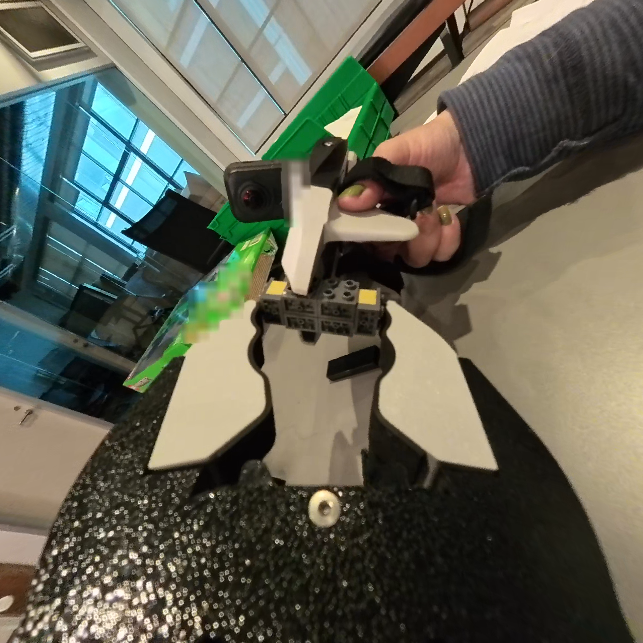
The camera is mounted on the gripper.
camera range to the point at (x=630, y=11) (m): 0.13
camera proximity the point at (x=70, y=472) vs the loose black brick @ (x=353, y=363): loose black brick @ (x=353, y=363)
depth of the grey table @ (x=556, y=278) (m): 0.15
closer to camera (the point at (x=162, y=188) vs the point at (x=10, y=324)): point at (x=10, y=324)
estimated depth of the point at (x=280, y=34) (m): 2.90
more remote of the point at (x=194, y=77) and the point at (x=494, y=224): point at (x=194, y=77)
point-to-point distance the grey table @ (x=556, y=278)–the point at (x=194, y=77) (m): 4.66
